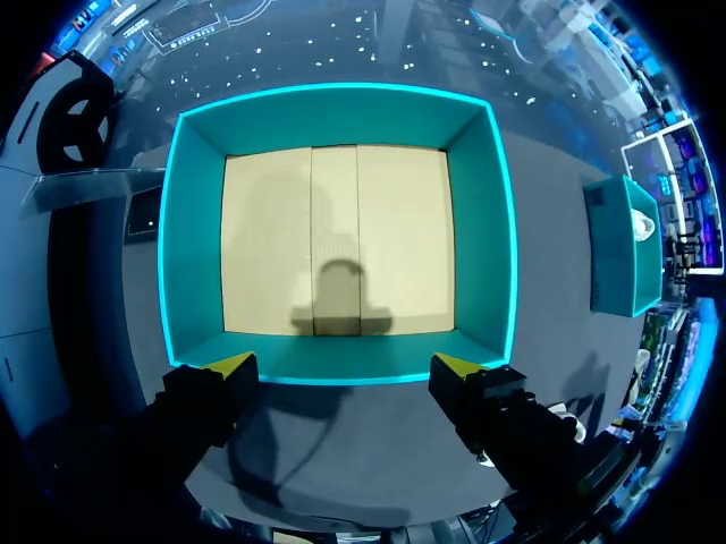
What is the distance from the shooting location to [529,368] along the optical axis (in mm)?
354

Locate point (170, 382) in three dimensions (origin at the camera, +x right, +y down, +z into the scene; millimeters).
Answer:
(-63, 38, 57)

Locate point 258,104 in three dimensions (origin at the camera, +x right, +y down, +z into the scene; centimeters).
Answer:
(-10.9, -18.7, 20.7)

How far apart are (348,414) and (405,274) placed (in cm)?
24.1

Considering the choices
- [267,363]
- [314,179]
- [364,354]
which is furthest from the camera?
[314,179]

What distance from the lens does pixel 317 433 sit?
1.116ft

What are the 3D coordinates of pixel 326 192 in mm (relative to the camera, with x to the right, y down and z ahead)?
(-41, -113, 329)

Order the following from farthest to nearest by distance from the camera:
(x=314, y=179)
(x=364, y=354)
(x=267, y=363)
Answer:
1. (x=314, y=179)
2. (x=364, y=354)
3. (x=267, y=363)

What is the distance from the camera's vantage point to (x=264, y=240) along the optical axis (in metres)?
0.33

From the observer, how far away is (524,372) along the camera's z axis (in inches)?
13.93

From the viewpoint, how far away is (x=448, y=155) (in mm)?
328

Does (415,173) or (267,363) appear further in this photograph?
(415,173)

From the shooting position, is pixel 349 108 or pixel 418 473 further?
pixel 418 473

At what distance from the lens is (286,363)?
9.05 inches

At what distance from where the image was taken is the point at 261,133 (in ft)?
0.88

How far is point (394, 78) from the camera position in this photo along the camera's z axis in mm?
329

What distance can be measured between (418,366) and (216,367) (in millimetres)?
189

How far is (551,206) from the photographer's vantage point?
34.8 cm

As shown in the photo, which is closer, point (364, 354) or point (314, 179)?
point (364, 354)

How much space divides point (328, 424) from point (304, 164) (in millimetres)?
413

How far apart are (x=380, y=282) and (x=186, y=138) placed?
12.85 inches

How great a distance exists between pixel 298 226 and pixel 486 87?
1.574ft

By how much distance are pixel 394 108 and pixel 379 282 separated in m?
0.23
